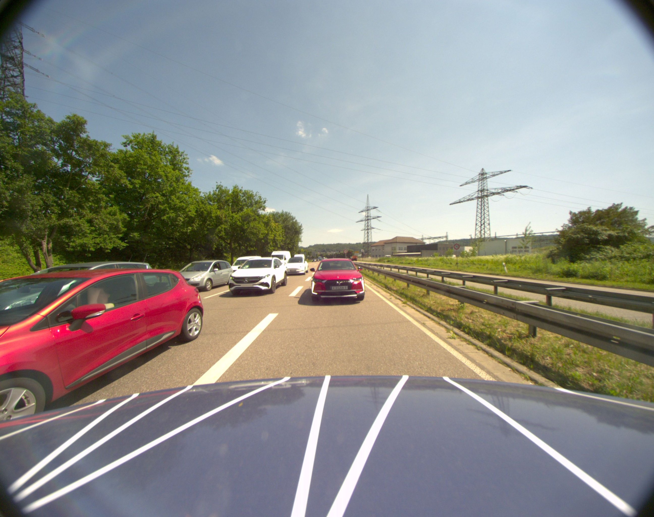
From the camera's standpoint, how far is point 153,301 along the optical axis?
4054 millimetres

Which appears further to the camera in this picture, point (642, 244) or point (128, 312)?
point (642, 244)

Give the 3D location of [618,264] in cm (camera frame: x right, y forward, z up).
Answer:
(2134, 1687, -24)

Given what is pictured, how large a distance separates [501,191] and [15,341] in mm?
70637

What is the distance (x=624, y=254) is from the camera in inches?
755

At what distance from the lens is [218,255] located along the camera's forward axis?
44.7 meters

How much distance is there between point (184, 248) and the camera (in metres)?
38.3

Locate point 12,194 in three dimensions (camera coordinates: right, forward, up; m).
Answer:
(-11.31, 8.23, 2.38)

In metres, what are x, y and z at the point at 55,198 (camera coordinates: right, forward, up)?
(-12.36, 10.40, 2.83)

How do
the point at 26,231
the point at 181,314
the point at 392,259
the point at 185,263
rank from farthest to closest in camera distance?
the point at 392,259 > the point at 185,263 > the point at 26,231 > the point at 181,314

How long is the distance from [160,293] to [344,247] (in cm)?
4040

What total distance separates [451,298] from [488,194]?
65.1 meters

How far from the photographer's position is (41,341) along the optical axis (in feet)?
7.19

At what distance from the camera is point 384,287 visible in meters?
10.9

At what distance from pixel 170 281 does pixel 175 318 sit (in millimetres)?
807

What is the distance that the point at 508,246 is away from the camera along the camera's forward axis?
37.0 meters

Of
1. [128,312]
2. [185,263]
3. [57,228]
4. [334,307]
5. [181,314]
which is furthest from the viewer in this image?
[185,263]

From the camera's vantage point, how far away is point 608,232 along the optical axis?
71.6 ft

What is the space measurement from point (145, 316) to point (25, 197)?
34.3 ft

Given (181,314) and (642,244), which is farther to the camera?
(642,244)

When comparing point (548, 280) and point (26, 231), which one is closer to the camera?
point (26, 231)

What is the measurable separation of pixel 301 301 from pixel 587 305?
7.59 meters

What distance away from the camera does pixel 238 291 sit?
9.42 meters
